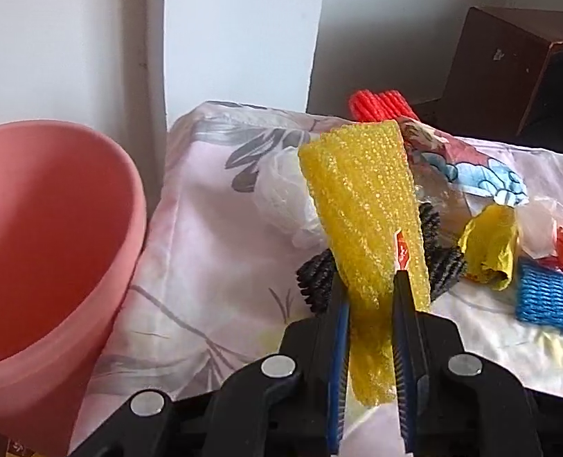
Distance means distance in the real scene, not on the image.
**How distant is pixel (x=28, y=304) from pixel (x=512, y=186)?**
Approx. 44.8 cm

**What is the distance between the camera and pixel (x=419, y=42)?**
Approx. 116.4 cm

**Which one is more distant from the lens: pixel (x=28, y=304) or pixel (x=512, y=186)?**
Pixel (x=28, y=304)

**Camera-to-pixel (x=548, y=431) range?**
Approx. 6.3 cm

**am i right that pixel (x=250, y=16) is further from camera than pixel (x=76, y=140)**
Yes

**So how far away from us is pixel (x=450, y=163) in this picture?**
Approx. 26.1 cm

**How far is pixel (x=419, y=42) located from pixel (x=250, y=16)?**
Approx. 78.5 cm

